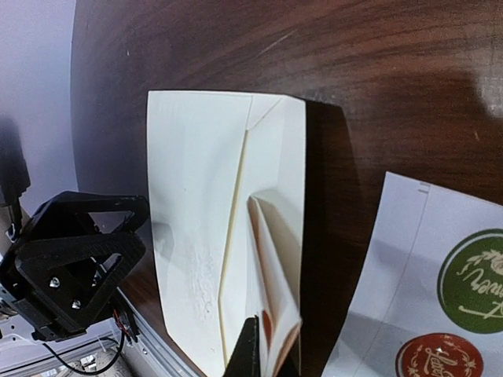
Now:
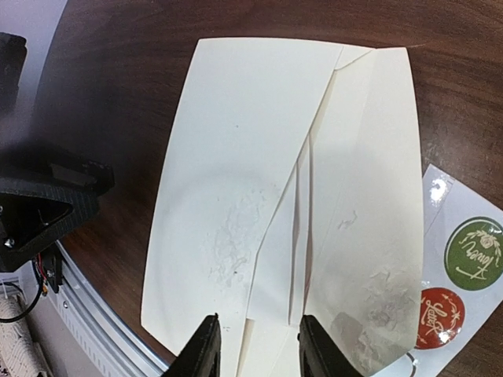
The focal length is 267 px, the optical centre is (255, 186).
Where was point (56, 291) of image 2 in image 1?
[136, 341]
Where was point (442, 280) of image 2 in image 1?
[443, 324]
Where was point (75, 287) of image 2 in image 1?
[148, 336]
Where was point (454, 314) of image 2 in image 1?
[467, 363]
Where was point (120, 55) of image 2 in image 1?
[110, 129]
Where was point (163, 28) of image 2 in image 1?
[127, 96]
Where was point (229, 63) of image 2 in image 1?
[170, 118]
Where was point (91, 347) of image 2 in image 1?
out of view
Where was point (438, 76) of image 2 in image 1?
[363, 38]
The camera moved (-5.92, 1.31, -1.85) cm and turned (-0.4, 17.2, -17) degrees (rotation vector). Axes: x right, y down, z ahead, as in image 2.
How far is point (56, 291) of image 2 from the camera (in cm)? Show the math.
In image 1: (136, 341)
Lens distortion: too large to triangulate
Depth by eye ≈ 27.2 cm
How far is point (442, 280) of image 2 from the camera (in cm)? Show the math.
In image 1: (443, 324)
Lens distortion: too large to triangulate
Depth by eye ≈ 9.2 cm
